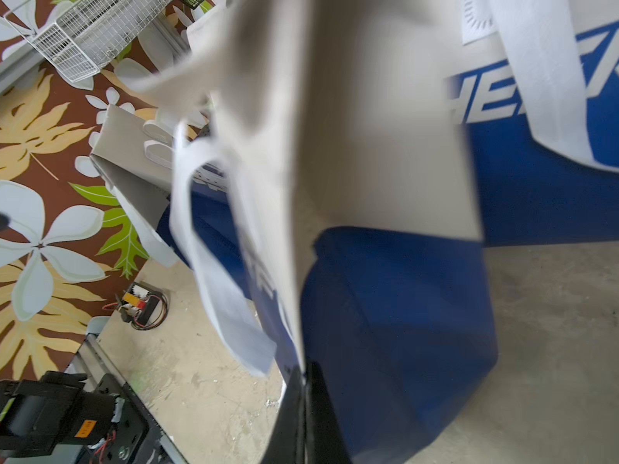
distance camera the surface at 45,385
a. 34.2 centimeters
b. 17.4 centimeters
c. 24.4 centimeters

a. 34.2 centimeters

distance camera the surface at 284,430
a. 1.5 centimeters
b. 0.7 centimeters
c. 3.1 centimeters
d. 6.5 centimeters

d. 6.5 centimeters

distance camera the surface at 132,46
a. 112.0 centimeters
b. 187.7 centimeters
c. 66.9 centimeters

c. 66.9 centimeters

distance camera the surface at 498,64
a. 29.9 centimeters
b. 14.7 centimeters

b. 14.7 centimeters

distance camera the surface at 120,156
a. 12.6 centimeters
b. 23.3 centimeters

b. 23.3 centimeters

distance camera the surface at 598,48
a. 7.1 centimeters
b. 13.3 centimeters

b. 13.3 centimeters

